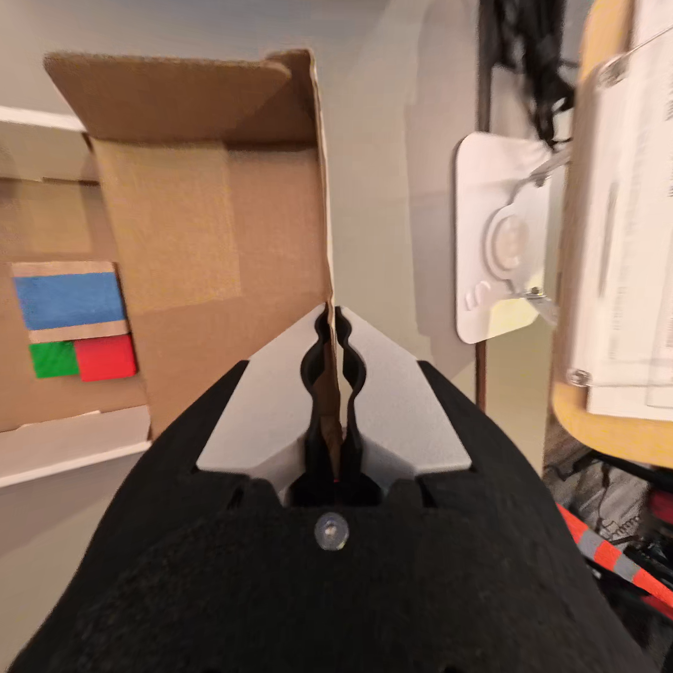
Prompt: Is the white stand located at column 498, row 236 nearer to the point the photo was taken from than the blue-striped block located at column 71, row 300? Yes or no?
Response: No.

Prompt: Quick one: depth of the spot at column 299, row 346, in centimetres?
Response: 10.2 cm.

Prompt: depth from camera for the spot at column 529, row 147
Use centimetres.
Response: 33.2 cm.

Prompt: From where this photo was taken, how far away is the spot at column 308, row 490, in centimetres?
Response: 19.7 cm.

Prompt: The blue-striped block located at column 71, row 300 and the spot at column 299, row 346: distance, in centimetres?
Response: 12.6 cm.

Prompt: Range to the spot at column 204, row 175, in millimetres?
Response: 133 mm.

